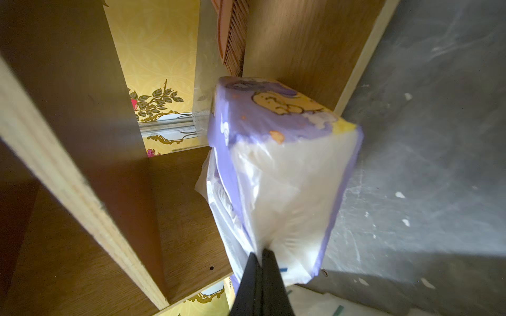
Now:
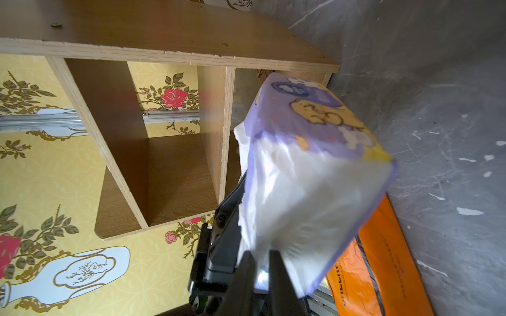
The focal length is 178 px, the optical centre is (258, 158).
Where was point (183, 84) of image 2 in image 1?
[128, 89]
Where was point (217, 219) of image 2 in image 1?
moved
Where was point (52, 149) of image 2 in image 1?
out of view
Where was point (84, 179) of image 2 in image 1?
out of view
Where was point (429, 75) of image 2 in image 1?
out of view
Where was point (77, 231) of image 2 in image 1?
out of view
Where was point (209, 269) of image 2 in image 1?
moved
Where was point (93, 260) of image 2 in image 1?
out of view
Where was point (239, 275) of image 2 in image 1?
on the gripper
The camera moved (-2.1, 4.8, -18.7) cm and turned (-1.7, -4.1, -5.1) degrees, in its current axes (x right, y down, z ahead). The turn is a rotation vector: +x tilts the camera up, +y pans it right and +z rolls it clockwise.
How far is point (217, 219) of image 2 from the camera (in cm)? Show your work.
In image 1: it moved, so can't triangulate
Estimated depth ≈ 16.4 cm
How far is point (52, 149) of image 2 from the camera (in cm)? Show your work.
In image 1: out of view, so can't triangulate
Estimated depth ≈ 67.2 cm
